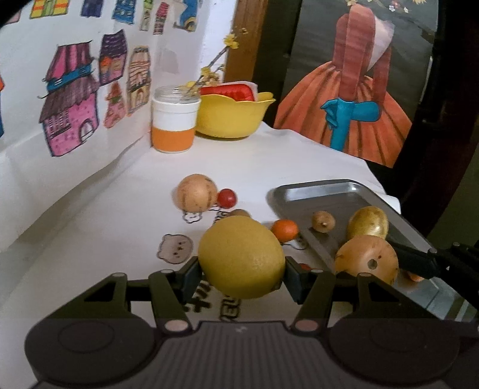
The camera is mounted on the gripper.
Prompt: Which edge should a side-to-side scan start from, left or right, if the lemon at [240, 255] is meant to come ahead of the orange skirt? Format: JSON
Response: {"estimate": "left"}

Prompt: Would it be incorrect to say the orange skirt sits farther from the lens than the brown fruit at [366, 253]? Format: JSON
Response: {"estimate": "no"}

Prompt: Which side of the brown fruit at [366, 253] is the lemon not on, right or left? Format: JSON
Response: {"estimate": "right"}

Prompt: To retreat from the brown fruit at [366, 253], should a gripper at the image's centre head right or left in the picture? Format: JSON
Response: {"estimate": "left"}

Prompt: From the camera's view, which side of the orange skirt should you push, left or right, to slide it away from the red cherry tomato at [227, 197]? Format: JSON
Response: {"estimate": "left"}

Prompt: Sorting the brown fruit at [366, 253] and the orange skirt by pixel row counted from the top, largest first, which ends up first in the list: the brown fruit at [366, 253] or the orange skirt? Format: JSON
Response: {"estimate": "the brown fruit"}

